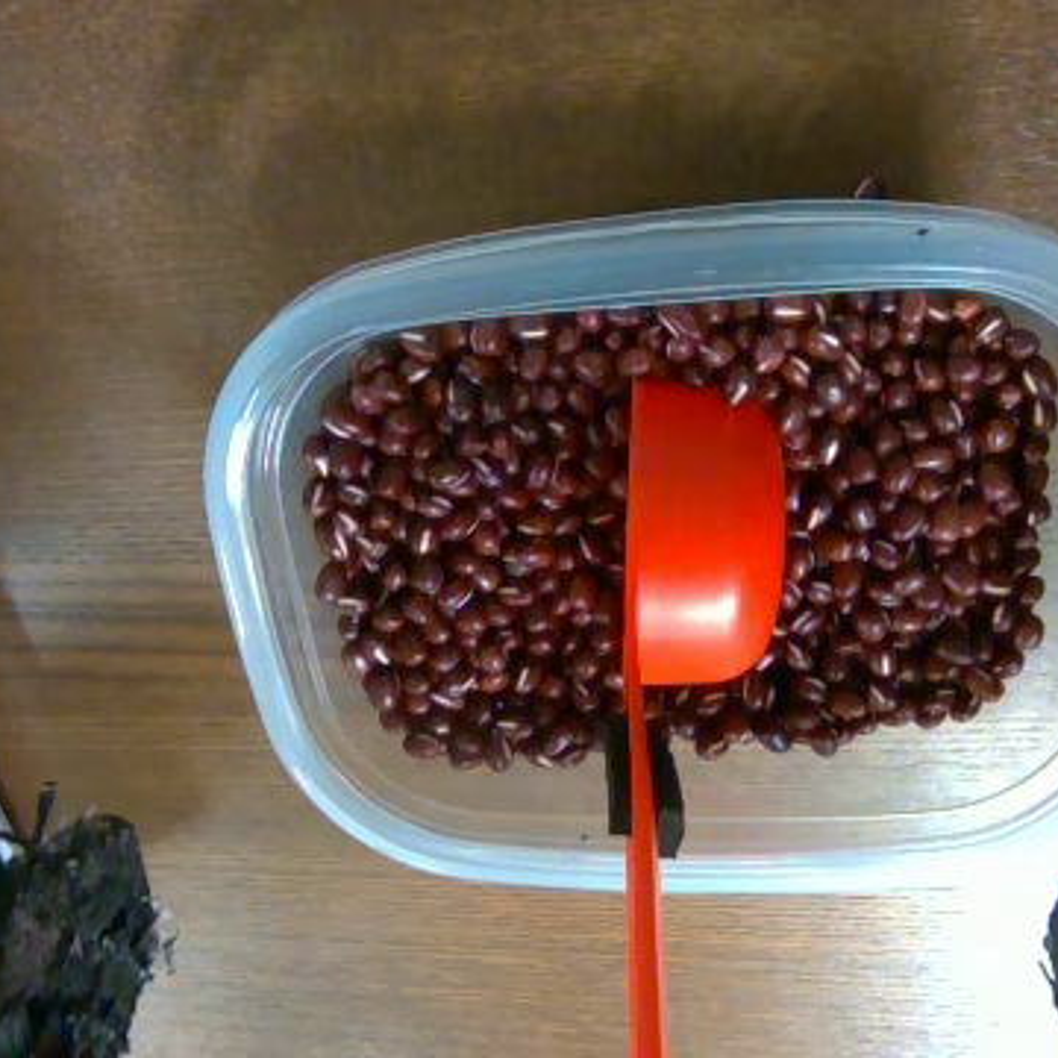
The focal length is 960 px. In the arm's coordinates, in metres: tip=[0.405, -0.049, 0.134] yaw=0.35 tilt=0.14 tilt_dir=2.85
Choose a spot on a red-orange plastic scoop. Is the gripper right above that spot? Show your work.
Red-orange plastic scoop: at (703, 545)
Going straight down, the gripper lands at: (664, 580)
Error right in the image ≈ 0.007 m
Error up in the image ≈ 0.005 m
Image right, in the arm's axes = (cos(yaw), sin(yaw)) = (cos(0.35), sin(0.35)) = (0.939, 0.343)
Image up, in the arm's axes = (-sin(yaw), cos(yaw)) = (-0.343, 0.939)
Move = error right × image right + error up × image up = 0.007 × (0.939, 0.343) + 0.005 × (-0.343, 0.939) = (0.005, 0.007) m
New position = tip + move = (0.405, -0.049) + (0.005, 0.007) = (0.410, -0.042) m
Distance to move = √(0.005² + 0.007²) = 0.009 m
Lined up (within 0.02 m)? 0.009 < 0.02, so yes
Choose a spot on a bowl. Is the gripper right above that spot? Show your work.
Bowl: at (889, 818)
Going straight down, the gripper lands at: (664, 580)
Error right in the image ≈ 0.043 m
Error up in the image ≈ -0.048 m
Image right, in the arm's axes = (cos(yaw), sin(yaw)) = (cos(0.35), sin(0.35)) = (0.939, 0.343)
Image up, in the arm's axes = (-sin(yaw), cos(yaw)) = (-0.343, 0.939)
Move = error right × image right + error up × image up = 0.043 × (0.939, 0.343) + (-0.048) × (-0.343, 0.939) = (0.057, -0.030) m
New position = tip + move = (0.405, -0.049) + (0.057, -0.030) = (0.462, -0.079) m
Distance to move = √(0.057² + (-0.030)²) = 0.064 m
Lined up (within 0.02 m)? 0.064 ≥ 0.02, so no
